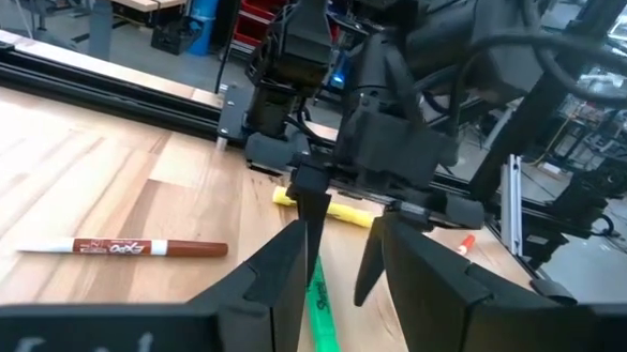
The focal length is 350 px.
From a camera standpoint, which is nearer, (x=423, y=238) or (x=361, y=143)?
(x=423, y=238)

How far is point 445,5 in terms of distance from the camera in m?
0.214

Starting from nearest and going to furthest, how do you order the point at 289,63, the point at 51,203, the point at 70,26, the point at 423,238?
1. the point at 423,238
2. the point at 51,203
3. the point at 289,63
4. the point at 70,26

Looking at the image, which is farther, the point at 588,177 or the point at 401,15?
the point at 588,177

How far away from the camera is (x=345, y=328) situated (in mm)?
264

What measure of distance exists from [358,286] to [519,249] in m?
0.352

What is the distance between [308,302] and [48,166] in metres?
0.251

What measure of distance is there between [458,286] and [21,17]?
9.512ft

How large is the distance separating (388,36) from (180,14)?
1.931 m

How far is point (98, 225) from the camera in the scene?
26.5 centimetres

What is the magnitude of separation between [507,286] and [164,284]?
23.2 cm

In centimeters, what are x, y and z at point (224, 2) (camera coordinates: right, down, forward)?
(-80.4, -157.0, 313.1)

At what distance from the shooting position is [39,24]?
86.98 inches

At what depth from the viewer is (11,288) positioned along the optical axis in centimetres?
20.1

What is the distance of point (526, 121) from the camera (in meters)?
0.505

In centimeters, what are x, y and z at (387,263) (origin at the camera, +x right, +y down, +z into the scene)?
(2.1, 2.5, 9.9)

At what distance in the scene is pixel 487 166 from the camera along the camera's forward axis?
0.548 metres

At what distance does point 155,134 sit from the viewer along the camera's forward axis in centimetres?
41.1

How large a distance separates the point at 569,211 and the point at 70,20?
3137 millimetres

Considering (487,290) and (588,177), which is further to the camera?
(588,177)

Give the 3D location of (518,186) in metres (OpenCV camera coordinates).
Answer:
(0.309, 0.016, 0.518)

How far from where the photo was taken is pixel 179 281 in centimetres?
24.7

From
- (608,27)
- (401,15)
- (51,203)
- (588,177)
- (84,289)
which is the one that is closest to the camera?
(84,289)
